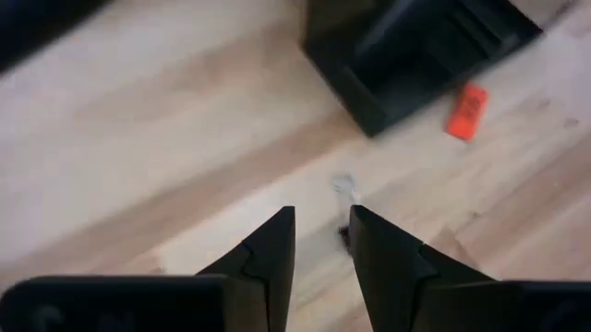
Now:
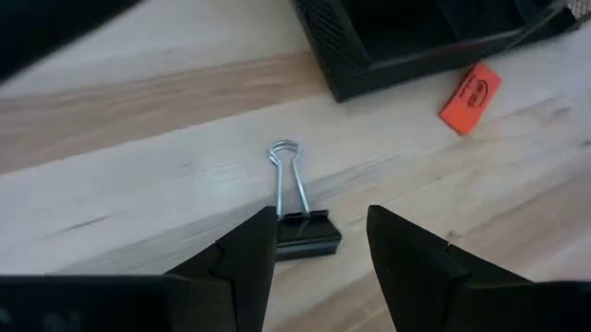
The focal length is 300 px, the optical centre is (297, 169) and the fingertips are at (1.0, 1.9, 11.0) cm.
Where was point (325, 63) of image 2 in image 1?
[355, 115]
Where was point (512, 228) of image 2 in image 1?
[523, 200]
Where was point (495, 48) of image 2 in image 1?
[476, 73]
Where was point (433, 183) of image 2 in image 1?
[451, 181]
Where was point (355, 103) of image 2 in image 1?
[381, 136]
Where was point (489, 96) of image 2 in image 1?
[482, 106]
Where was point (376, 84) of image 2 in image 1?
[394, 122]
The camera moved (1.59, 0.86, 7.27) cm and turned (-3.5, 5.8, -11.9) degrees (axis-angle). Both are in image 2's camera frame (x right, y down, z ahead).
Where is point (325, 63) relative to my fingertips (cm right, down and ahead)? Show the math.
Match in image 1: (355, 115)
Lens distortion: small
Corrected for the turn = (355, 115) rotated by (3.5, -5.8, 11.9) degrees = (336, 107)
Parallax in y = 107 - 63 = 44 px
Pixels from centre = 107 - 169 = -62 px
Depth = (focal length · move down - pixels from centre · move ahead) / parallax = (300 · 0.86 - (-62) · 7.27) / 44 = (258 - (-450.74)) / 44 = 708.74 / 44 = 16.1 cm
Right of the camera = (x - centre x) · depth / focal length = (325 - 297) · 16.1 / 300 = 1.5 cm
Down from the camera = (y - centre y) · depth / focal length = (63 - 169) · 16.1 / 300 = -5.7 cm
From the fingertips = (right, down, depth) - fingertips = (1.5, -5.7, 16.1) - (1.0, 1.9, 11.0) = (0.5, -7.6, 5.1) cm
Would closing now pinch that exact spot? no
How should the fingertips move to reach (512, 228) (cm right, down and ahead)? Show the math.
Match in image 1: (523, 200)
Lens distortion: small
Corrected for the turn = (523, 200) rotated by (3.5, -5.8, 11.9) degrees = (469, 220)
Parallax in x = 469 - 512 = -43 px
Pixels from centre = 469 - 297 = 172 px
Depth = (focal length · move right - pixels from centre · move ahead) / parallax = (300 · 1.59 - 172 · 7.27) / (-43) = (477 - 1250.44) / (-43) = -773.44 / (-43) = 18.0 cm
Right of the camera ≈ 13.1 cm
Down from the camera ≈ 3.6 cm
From the fingertips = (right, down, depth) - fingertips = (13.1, 3.6, 18.0) - (1.0, 1.9, 11.0) = (12.1, 1.7, 7.0) cm
Would closing now pinch that exact spot? no
